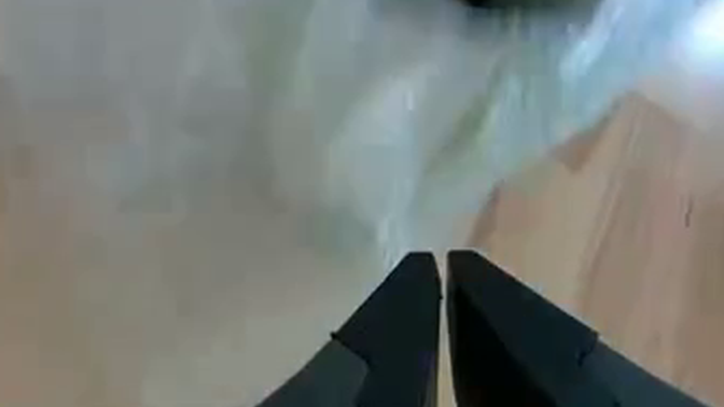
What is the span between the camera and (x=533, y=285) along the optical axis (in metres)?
0.268

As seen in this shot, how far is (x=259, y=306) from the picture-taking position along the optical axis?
228 millimetres

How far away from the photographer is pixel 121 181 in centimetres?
23.4

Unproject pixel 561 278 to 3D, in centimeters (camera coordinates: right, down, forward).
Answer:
(7.7, 2.9, 27.4)

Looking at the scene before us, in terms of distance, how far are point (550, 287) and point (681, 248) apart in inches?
2.95

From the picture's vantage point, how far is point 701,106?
1.175 feet

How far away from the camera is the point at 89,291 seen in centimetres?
21.4

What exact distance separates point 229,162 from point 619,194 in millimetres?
171

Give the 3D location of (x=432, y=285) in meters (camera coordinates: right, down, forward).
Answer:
(0.009, 0.010, 0.091)

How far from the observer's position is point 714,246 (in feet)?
1.020

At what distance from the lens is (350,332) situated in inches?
3.04

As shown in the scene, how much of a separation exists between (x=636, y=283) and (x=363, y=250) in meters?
0.117

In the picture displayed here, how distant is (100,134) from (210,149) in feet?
0.124

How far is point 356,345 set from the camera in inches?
2.91

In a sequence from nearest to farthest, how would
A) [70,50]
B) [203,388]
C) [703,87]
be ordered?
[203,388] < [70,50] < [703,87]

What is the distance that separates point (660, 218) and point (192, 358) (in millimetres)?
210

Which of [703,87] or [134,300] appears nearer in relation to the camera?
[134,300]

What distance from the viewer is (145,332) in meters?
0.213

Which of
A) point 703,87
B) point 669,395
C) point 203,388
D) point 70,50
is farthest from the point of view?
point 703,87

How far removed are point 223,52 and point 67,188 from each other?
3.26 inches

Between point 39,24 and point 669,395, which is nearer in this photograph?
point 669,395

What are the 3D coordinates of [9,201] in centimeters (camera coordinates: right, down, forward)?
(-11.1, -0.1, 21.8)

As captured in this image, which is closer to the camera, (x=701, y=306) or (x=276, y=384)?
(x=276, y=384)
